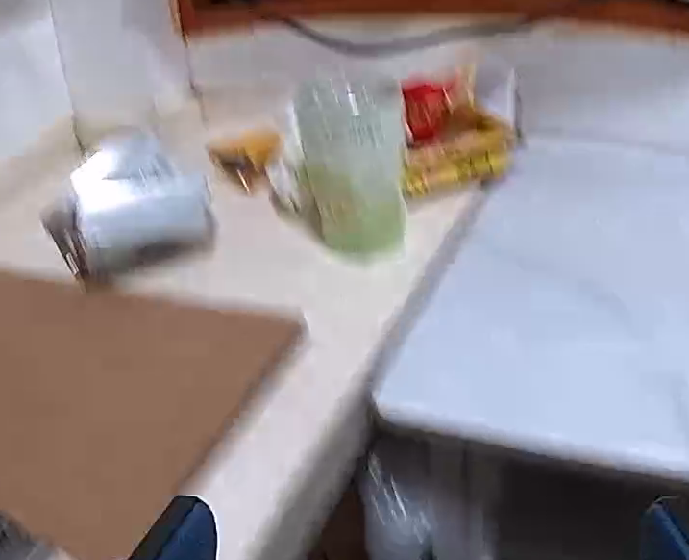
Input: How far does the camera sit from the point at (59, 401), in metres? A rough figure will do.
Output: The camera is 0.29 metres from the point at (59, 401).
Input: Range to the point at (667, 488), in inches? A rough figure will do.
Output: 8 inches, roughly.
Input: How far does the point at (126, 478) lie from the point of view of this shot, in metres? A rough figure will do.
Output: Estimated at 0.24 metres.
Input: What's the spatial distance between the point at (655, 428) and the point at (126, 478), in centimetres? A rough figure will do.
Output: Estimated: 24 centimetres.
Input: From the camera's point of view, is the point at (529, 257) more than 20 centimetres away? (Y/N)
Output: Y
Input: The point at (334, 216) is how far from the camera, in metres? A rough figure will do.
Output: Around 0.36 metres.
